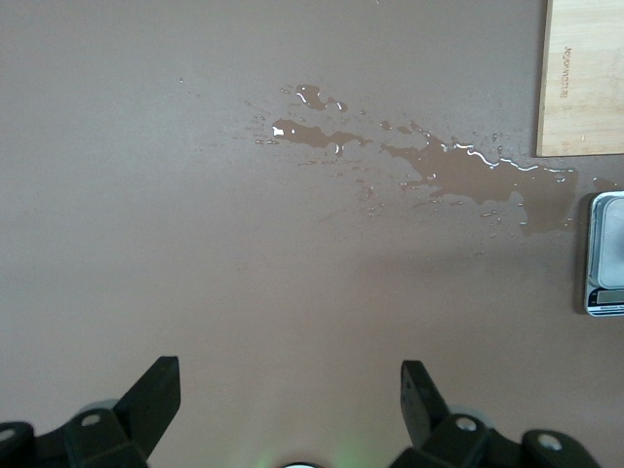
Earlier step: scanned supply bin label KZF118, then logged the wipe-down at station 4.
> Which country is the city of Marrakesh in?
Morocco
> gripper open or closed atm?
Open
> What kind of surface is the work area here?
It's a smooth, plain grey-beige surface, wet in places.
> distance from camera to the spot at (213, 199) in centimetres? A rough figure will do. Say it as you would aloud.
sixty-one centimetres
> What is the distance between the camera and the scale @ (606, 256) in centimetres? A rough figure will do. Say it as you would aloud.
fifty-eight centimetres
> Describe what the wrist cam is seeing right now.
A puddle of clear liquid with scattered droplets is spilled across a plain greyish surface. At the right edge there's part of a light wooden board and, below it, part of a silver device that looks like a small digital scale. Two black gripper fingers show at the bottom of the frame.
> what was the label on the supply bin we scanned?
KZF118
